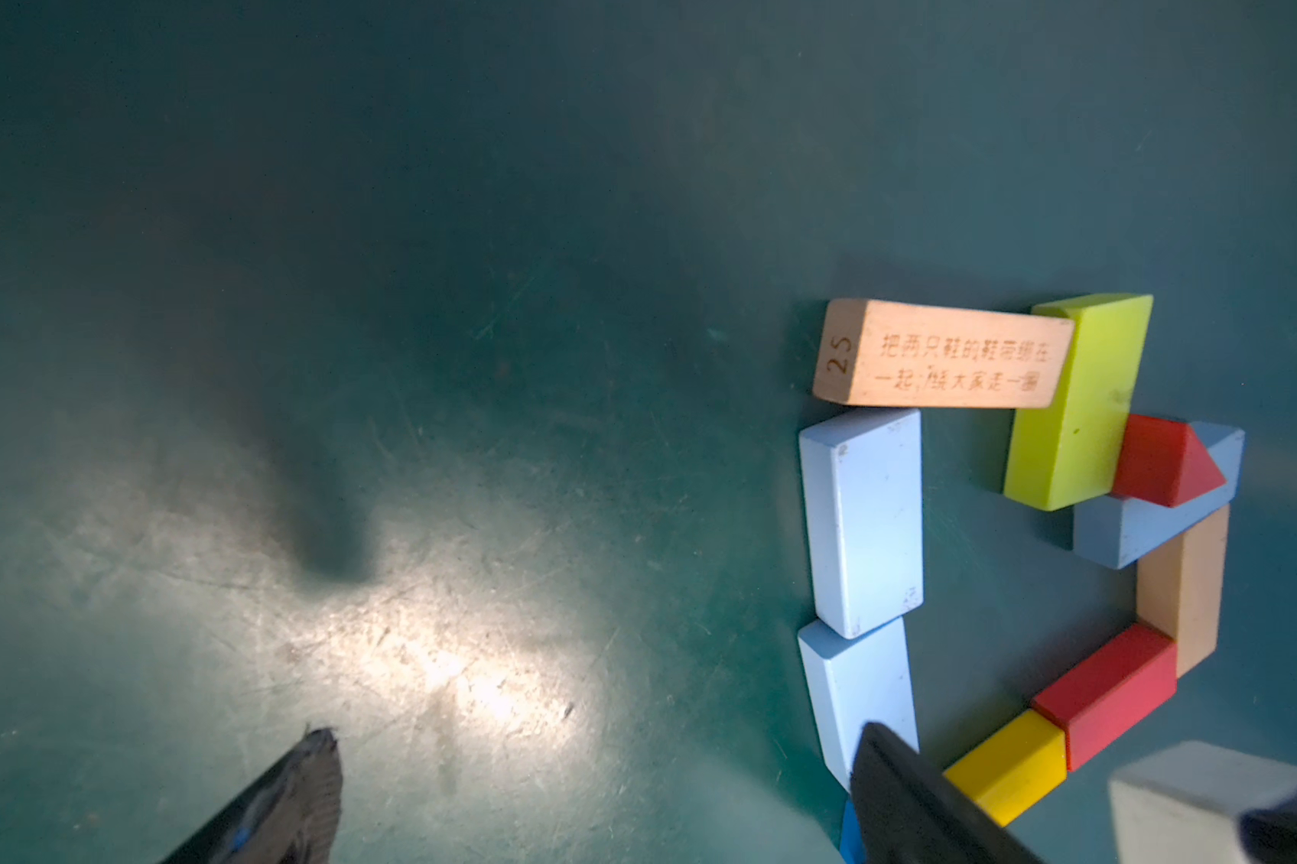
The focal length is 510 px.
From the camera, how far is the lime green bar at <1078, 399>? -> It's 15.2 centimeters away.
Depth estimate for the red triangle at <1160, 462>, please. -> That's 15.5 centimeters.
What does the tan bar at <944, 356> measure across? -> Approximately 2.5 centimeters.
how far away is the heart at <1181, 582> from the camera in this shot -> I'd estimate 19.5 centimeters.
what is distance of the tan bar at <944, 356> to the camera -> The tan bar at <944, 356> sits about 13.3 centimeters away.
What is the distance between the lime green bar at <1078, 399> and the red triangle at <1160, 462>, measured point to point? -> I get 3.3 centimeters.
